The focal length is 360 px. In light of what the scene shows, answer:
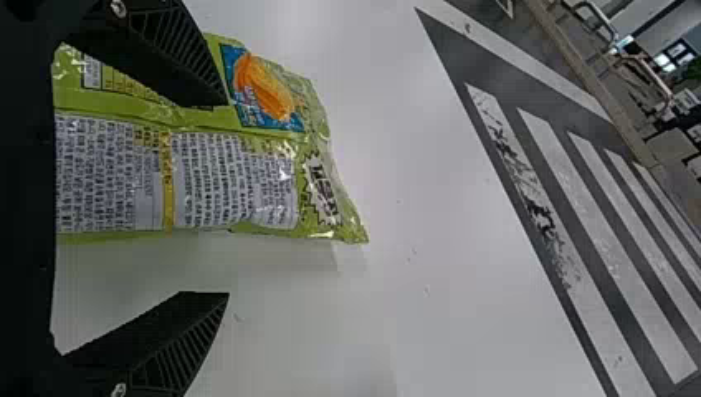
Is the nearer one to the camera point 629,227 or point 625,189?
point 629,227

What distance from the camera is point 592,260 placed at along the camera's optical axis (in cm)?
241.3

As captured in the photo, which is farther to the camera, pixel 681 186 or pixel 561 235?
pixel 681 186

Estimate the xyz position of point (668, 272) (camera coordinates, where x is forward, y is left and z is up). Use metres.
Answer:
(3.200, -2.809, -0.676)

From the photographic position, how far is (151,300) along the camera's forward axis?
193mm

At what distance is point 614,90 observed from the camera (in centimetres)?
635.9

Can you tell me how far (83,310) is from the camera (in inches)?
6.90

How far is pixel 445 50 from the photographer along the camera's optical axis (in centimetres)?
293.1

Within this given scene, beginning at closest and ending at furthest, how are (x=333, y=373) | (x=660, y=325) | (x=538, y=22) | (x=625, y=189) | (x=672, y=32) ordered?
(x=333, y=373) < (x=660, y=325) < (x=625, y=189) < (x=538, y=22) < (x=672, y=32)

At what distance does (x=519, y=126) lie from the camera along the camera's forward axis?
9.772ft

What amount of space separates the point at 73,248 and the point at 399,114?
349mm

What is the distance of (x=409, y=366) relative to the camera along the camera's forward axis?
26.0 centimetres

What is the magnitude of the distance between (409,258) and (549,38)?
727.6 cm

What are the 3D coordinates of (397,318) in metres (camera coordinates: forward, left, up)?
(0.277, -0.032, -0.094)

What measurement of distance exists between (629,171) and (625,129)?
1.391m

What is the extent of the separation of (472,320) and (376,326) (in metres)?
0.109

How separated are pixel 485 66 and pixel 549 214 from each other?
5.216 feet

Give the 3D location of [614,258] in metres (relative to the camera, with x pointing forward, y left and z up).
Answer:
(2.651, -1.921, -0.461)

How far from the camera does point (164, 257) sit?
8.19 inches

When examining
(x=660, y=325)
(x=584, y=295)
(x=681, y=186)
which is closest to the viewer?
(x=584, y=295)

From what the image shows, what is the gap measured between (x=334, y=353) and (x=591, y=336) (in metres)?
2.192

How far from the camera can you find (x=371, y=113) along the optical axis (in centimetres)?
40.8

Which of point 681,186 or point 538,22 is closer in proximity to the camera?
point 681,186
